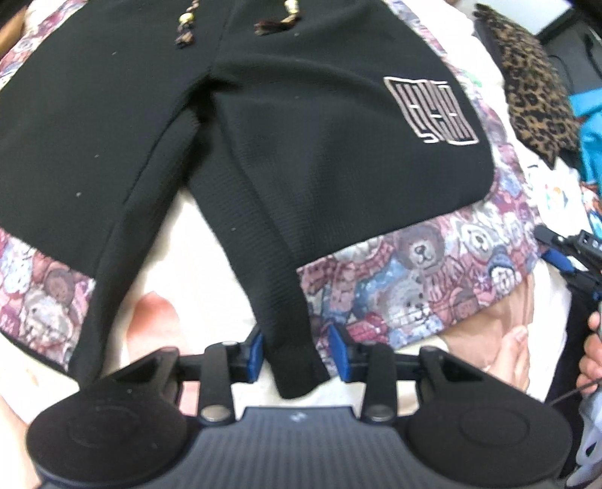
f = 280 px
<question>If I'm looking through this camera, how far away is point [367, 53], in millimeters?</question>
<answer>Along the camera's viewing axis, point [367, 53] is 177mm out.</answer>
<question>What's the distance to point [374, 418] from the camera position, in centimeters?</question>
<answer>The distance from the camera to point [374, 418] is 6cm.</answer>
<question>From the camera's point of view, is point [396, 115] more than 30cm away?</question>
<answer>No.</answer>
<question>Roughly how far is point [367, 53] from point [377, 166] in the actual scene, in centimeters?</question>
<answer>The actual distance between point [367, 53] and point [377, 166] is close to 11cm.</answer>
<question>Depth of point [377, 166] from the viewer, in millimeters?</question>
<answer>Seen from the camera, point [377, 166] lies at a depth of 164mm.</answer>
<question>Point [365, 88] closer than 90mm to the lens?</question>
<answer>No.</answer>
